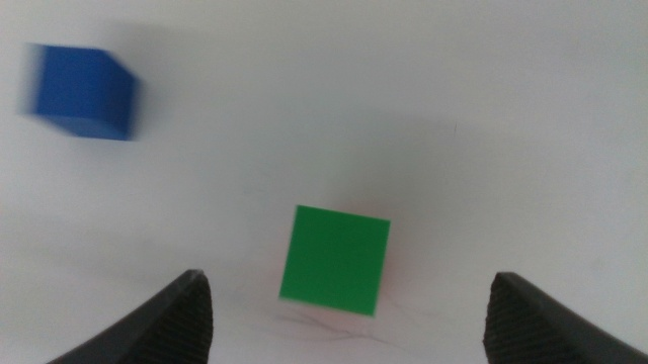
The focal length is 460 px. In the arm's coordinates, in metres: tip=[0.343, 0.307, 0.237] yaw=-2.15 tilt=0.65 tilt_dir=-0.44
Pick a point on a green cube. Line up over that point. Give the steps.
Green cube: at (334, 260)
Where the gripper would land: (361, 310)
Gap right in the picture ≈ -0.014 m
Gap up in the picture ≈ 0.025 m
Picture right, in the arm's axes = (cos(yaw), sin(yaw)) = (cos(-2.15), sin(-2.15)) = (-0.547, -0.837)
Picture up, in the arm's axes = (-sin(yaw), cos(yaw)) = (0.837, -0.547)
Move = gap right × picture right + gap up × picture up = -0.014 × (-0.547, -0.837) + 0.025 × (0.837, -0.547) = (0.029, -0.002) m
Target = tip + move = (0.343, 0.307) + (0.029, -0.002) = (0.372, 0.305) m
Length of the move = √(0.029² + (-0.002)²) = 0.029 m
Lined up already (within 0.02 m)? 0.029 ≥ 0.02, so no
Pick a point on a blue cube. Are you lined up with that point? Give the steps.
Blue cube: at (83, 93)
Where the gripper would land: (361, 310)
Gap right in the picture ≈ -0.189 m
Gap up in the picture ≈ 0.143 m
Picture right, in the arm's axes = (cos(yaw), sin(yaw)) = (cos(-2.15), sin(-2.15)) = (-0.547, -0.837)
Picture up, in the arm's axes = (-sin(yaw), cos(yaw)) = (0.837, -0.547)
Move = gap right × picture right + gap up × picture up = -0.189 × (-0.547, -0.837) + 0.143 × (0.837, -0.547) = (0.223, 0.080) m
Target = tip + move = (0.343, 0.307) + (0.223, 0.080) = (0.566, 0.387) m
Length of the move = √(0.223² + 0.080²) = 0.237 m
Lined up (within 0.02 m)? 0.237 ≥ 0.02, so no
